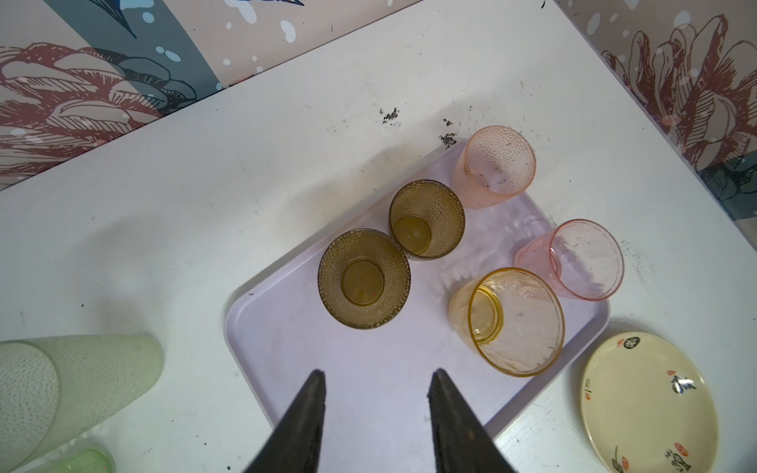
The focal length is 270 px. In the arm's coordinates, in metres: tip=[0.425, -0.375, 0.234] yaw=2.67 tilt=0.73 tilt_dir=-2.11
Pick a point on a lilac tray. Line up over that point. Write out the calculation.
Lilac tray: pixel (285, 339)
Going straight down, the gripper lands at: (363, 331)
Error right in the image ≈ -0.088 m
Error up in the image ≈ -0.007 m
Image right, in the arm's axes = (cos(yaw), sin(yaw)) = (cos(2.67), sin(2.67)) = (-0.891, 0.454)
Image up, in the arm's axes = (-sin(yaw), cos(yaw)) = (-0.454, -0.891)
Move = error right × image right + error up × image up = -0.088 × (-0.891, 0.454) + (-0.007) × (-0.454, -0.891) = (0.082, -0.034) m
Target = tip + move = (0.425, -0.375) + (0.082, -0.034) = (0.507, -0.409) m
Distance to move = √(0.082² + (-0.034)²) = 0.089 m
Lined up before the move (within 0.02 m)? 0.089 ≥ 0.02, so no
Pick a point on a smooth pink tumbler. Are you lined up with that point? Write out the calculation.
Smooth pink tumbler: pixel (574, 257)
Going straight down, the gripper lands at: (363, 331)
Error right in the image ≈ 0.241 m
Error up in the image ≈ 0.076 m
Image right, in the arm's axes = (cos(yaw), sin(yaw)) = (cos(2.67), sin(2.67)) = (-0.891, 0.454)
Image up, in the arm's axes = (-sin(yaw), cos(yaw)) = (-0.454, -0.891)
Move = error right × image right + error up × image up = 0.241 × (-0.891, 0.454) + 0.076 × (-0.454, -0.891) = (-0.249, 0.042) m
Target = tip + move = (0.425, -0.375) + (-0.249, 0.042) = (0.176, -0.333) m
Distance to move = √((-0.249)² + 0.042²) = 0.253 m
Lined up (within 0.02 m)? 0.253 ≥ 0.02, so no
